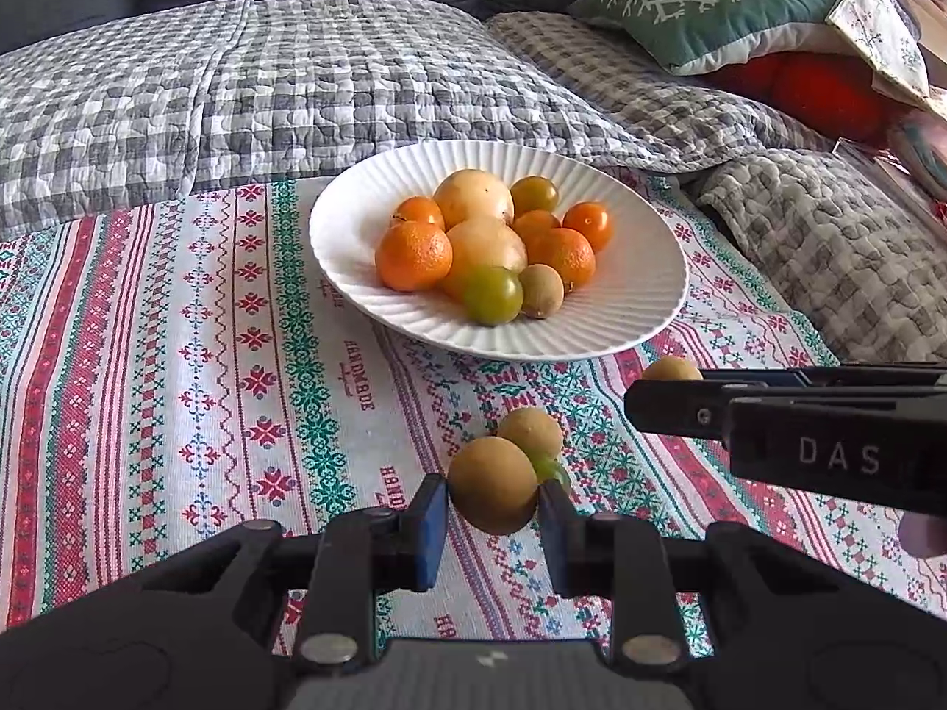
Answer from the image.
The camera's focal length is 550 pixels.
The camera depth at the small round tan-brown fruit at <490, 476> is 147 millimeters.
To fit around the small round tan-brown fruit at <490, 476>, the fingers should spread 27 millimeters.
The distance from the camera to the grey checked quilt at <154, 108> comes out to 311 millimeters.
